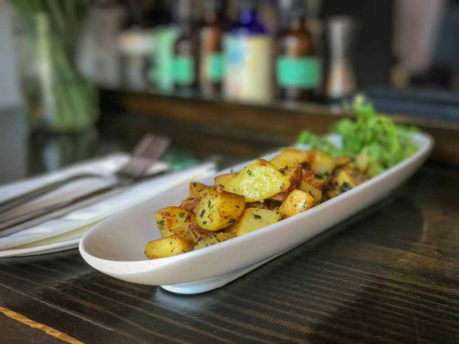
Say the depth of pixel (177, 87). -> Pixel (177, 87) sits about 44 inches away.
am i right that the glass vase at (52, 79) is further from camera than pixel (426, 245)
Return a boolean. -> True
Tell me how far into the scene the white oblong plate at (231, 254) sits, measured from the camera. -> 19 inches from the camera.
